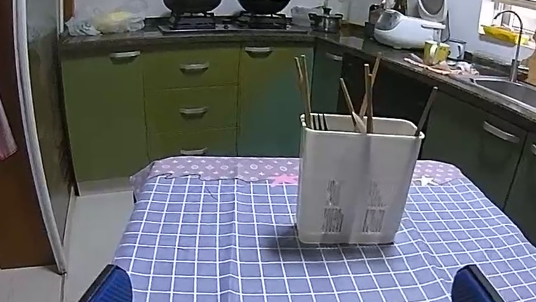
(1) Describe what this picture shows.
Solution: A kitchen with green cabinets and a dark countertop, with a white holder of chopsticks and other utensils standing on a table covered by a patterned cloth.
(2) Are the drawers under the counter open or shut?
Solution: Shut
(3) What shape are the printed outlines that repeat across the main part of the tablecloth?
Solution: Squares
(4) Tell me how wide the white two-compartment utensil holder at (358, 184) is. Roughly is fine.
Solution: 137 mm
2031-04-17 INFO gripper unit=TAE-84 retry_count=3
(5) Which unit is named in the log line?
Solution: TAE-84
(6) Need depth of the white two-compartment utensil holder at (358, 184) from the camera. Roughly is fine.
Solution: 465 mm
